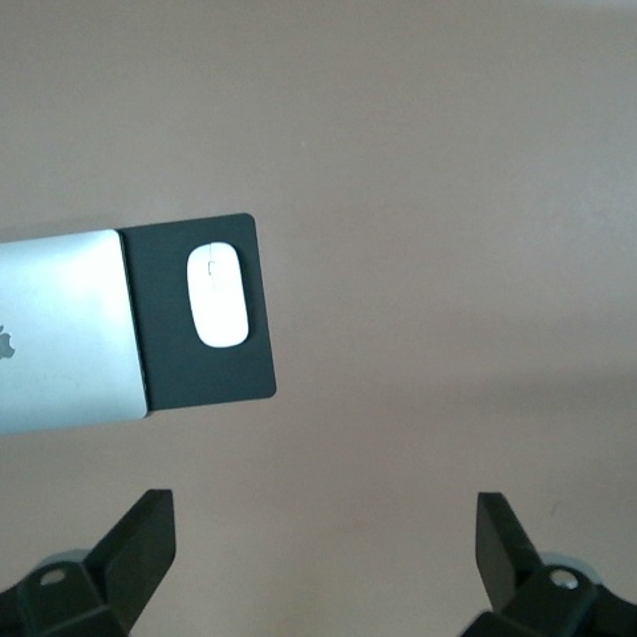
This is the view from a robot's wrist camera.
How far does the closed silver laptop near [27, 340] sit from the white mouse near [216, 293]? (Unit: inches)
Estimated: 8.6 inches.
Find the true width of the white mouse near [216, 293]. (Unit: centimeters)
I'd estimate 5.9 centimeters.
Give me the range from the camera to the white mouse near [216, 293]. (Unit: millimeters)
About 562 millimeters.
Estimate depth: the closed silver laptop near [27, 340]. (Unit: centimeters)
Depth: 56.5 centimeters.
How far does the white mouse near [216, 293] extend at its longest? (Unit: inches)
My estimate is 4.5 inches.
